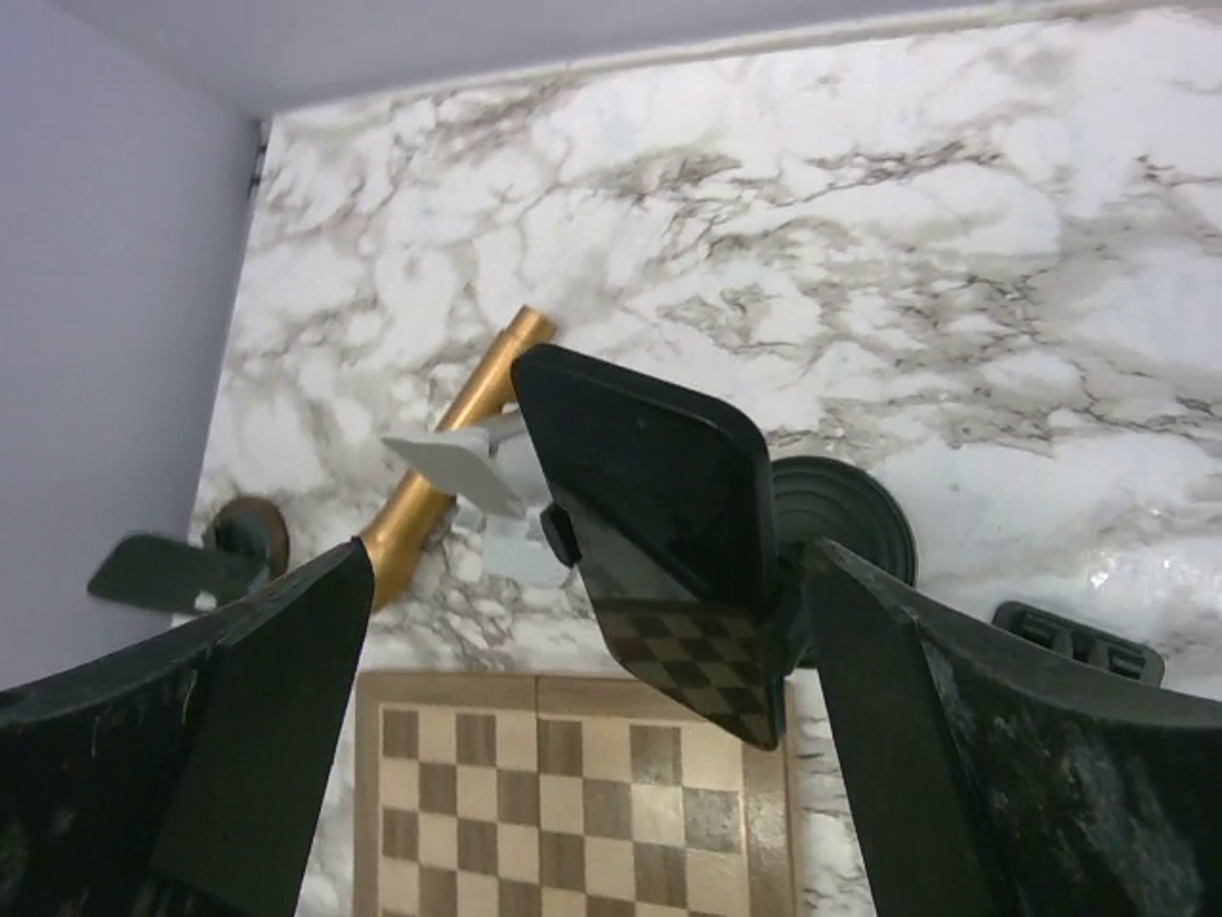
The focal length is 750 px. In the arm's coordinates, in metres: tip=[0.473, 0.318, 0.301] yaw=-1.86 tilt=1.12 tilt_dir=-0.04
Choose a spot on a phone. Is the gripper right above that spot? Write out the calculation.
Phone: pixel (655, 469)
Going straight down, the gripper lands at: (682, 571)
Offset right in the image ≈ 0.004 m
Offset up in the image ≈ 0.023 m
Image right, in the arm's axes = (cos(yaw), sin(yaw)) = (cos(-1.86), sin(-1.86)) = (-0.285, -0.958)
Image up, in the arm's axes = (-sin(yaw), cos(yaw)) = (0.958, -0.285)
Move = offset right × image right + offset up × image up = 0.004 × (-0.285, -0.958) + 0.023 × (0.958, -0.285) = (0.021, -0.010) m
Target = tip + move = (0.473, 0.318) + (0.021, -0.010) = (0.494, 0.308) m
Length of the move = √(0.021² + (-0.010)²) = 0.023 m
Lined up (within 0.02 m)? 0.023 ≥ 0.02, so no
